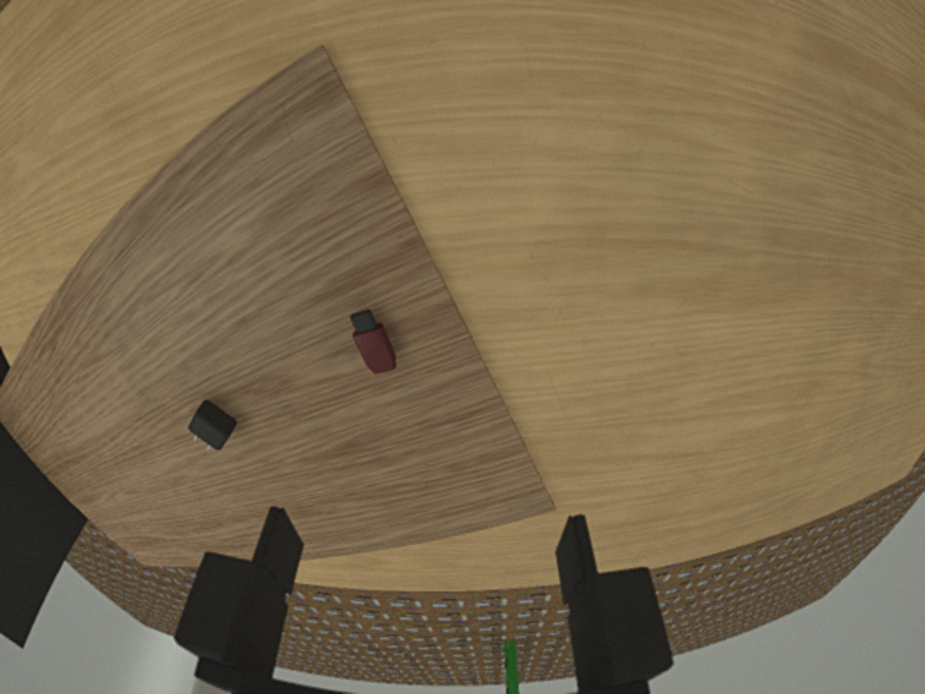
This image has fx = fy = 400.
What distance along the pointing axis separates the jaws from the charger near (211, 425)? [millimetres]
Something like 110 mm.
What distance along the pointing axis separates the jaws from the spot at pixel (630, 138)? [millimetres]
Something like 133 mm.
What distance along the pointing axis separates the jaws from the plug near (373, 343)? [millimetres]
Something like 119 mm.
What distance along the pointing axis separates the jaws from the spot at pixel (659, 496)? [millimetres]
Something like 127 mm.
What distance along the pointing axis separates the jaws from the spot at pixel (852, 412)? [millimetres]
Something like 128 mm.
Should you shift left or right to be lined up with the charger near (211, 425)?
The answer is left.
